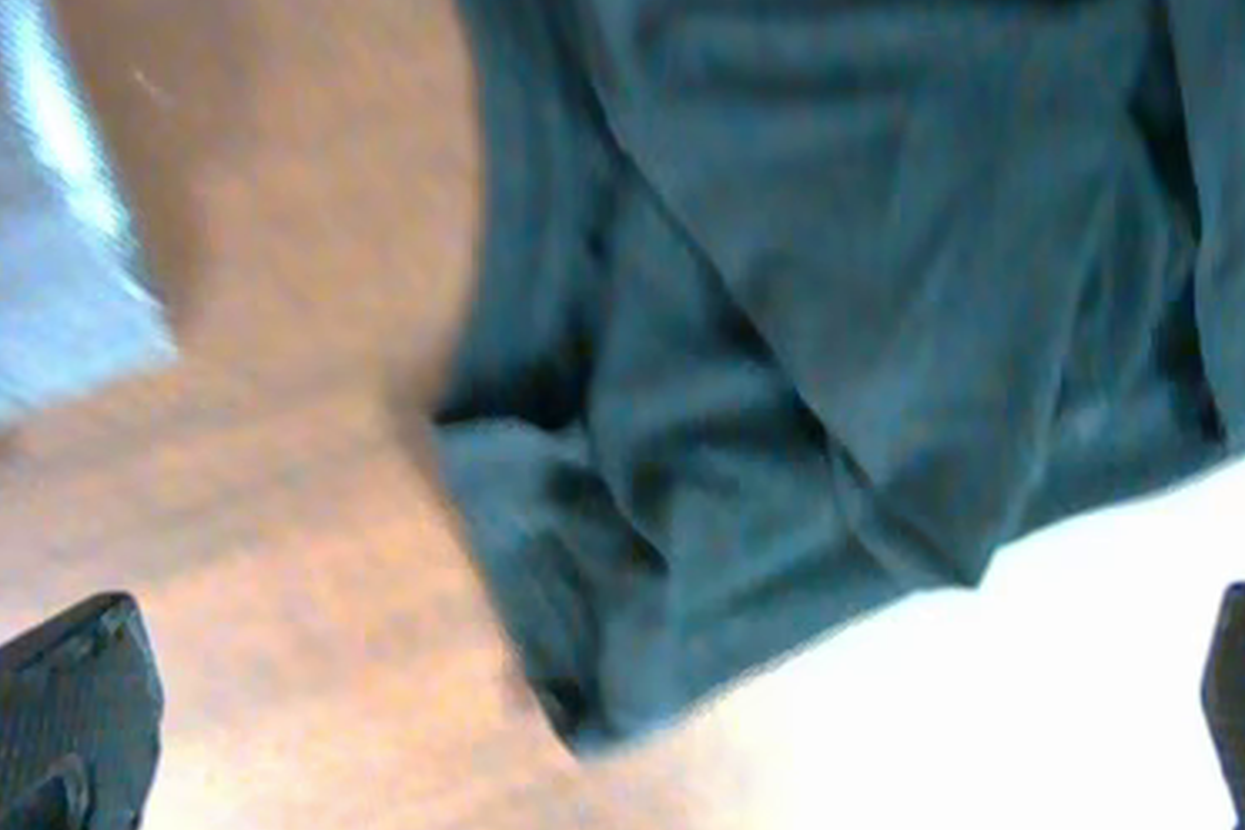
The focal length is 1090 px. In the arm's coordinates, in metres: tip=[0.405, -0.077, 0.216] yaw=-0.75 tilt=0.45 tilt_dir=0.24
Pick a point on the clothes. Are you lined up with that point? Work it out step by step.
Clothes: at (958, 162)
Where the gripper would land: (485, 313)
Gap right in the picture ~ 0.137 m
Gap up in the picture ~ 0.045 m
Picture right, in the arm's axes = (cos(yaw), sin(yaw)) = (cos(-0.75), sin(-0.75)) = (0.732, -0.682)
Picture up, in the arm's axes = (-sin(yaw), cos(yaw)) = (0.682, 0.732)
Move = gap right * picture right + gap up * picture up = 0.137 * (0.732, -0.682) + 0.045 * (0.682, 0.732) = (0.131, -0.060) m
New position = tip + move = (0.405, -0.077) + (0.131, -0.060) = (0.536, -0.137) m
Length of the move = sqrt(0.131**2 + (-0.060)**2) = 0.144 m
Lined up (within 0.02 m)? 0.144 >= 0.02, so no
